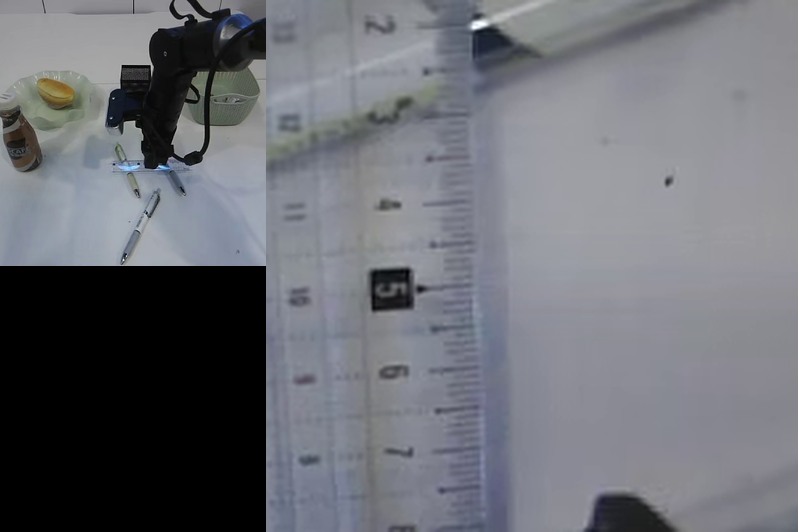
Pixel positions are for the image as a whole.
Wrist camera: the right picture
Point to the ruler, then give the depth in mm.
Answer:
(362,345), 161 mm

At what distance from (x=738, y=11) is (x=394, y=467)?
0.070 meters

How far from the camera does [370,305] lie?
0.522ft

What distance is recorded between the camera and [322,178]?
0.501 feet

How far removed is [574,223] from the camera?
0.165 m

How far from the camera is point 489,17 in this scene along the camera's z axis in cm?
14.9

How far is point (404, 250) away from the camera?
0.521ft

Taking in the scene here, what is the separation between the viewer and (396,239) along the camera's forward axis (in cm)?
15.8

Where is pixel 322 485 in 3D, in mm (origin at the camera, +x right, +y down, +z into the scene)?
(-26, 28, 163)

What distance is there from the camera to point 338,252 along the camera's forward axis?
0.513ft

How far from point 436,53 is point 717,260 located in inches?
1.85

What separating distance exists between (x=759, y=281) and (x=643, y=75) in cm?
3.1

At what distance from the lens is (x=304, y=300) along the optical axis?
157 millimetres

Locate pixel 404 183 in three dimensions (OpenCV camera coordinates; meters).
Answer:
(-0.015, -0.010, 0.155)

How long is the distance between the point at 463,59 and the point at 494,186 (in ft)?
0.062
